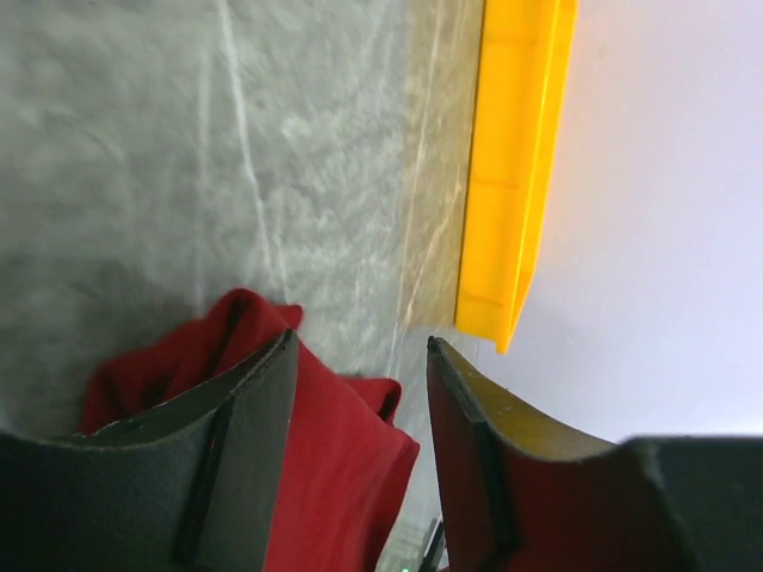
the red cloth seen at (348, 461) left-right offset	Left by 1.0 centimetres.
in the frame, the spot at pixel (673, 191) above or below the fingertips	Above.
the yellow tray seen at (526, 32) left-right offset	Right by 12.4 centimetres.
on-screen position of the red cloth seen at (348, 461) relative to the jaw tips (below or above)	Below.
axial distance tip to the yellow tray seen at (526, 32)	33.2 centimetres.
